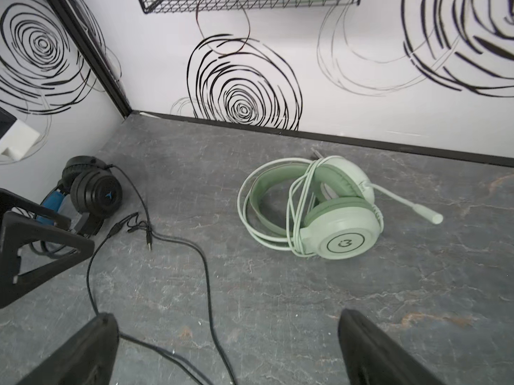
the plugs seen at (x=149, y=246) lateral displacement from the jaws: left: 15cm
the plugs seen at (x=149, y=246) forward distance from tips along the tool axis: 31cm
